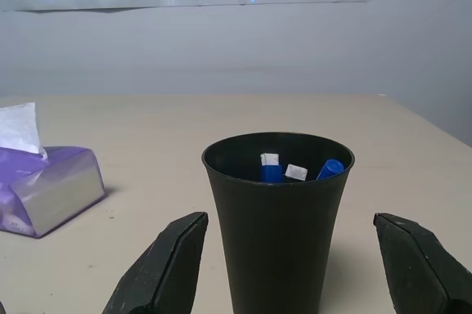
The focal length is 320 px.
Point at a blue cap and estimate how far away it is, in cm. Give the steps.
Position in the image: (333, 167)
Edges: (320, 171), (342, 164)
Size in pixels = √((342 − 320)² + (171 − 164)²) = 23 px
Physical size ≈ 1.1 cm
Distance from the camera = focal length × physical size ÷ size in pixels = 320 × 1.1 ÷ 23 = 15.3 cm
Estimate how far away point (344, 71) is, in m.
1.335
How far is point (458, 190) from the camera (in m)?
0.391
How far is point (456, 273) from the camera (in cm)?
8.5
